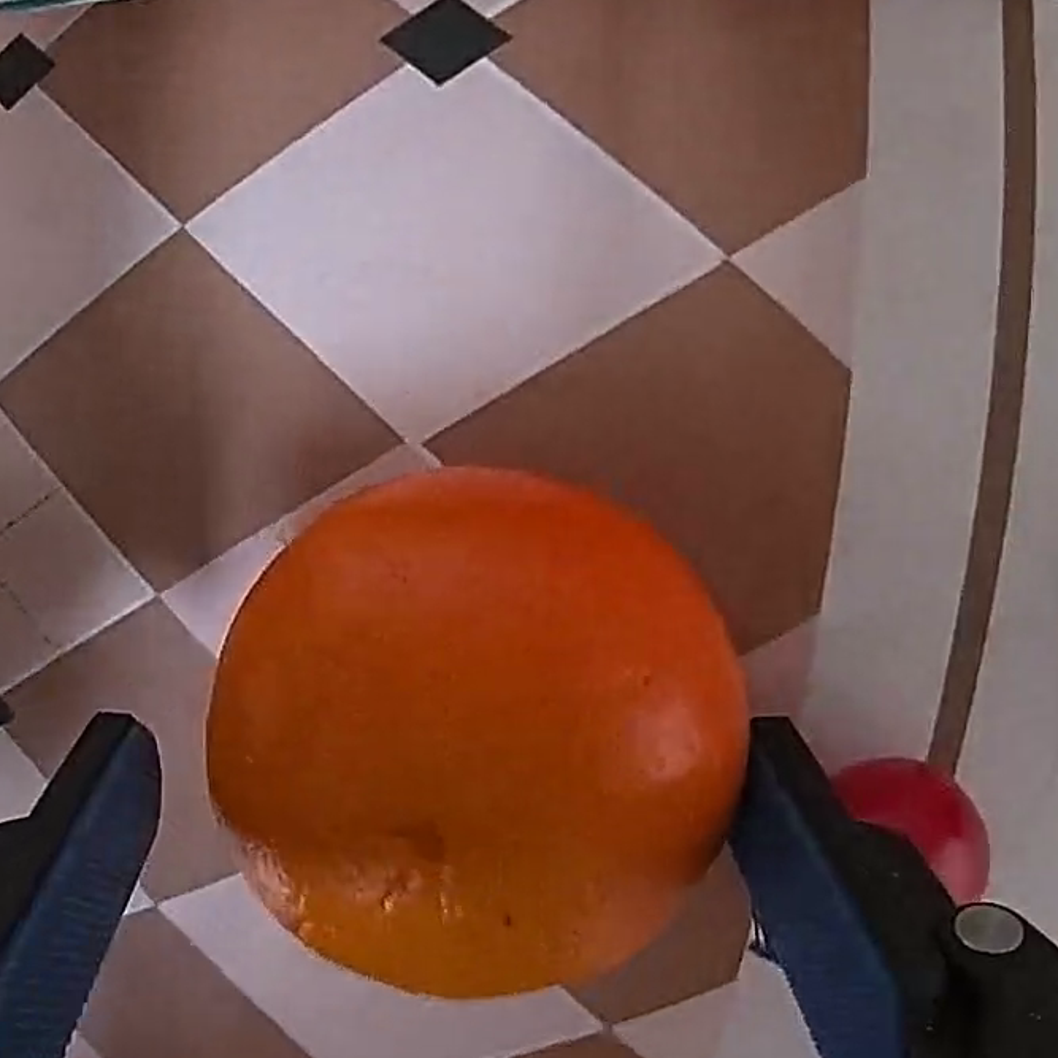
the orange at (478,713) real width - 6.0 cm.
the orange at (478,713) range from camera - 9.5 cm.
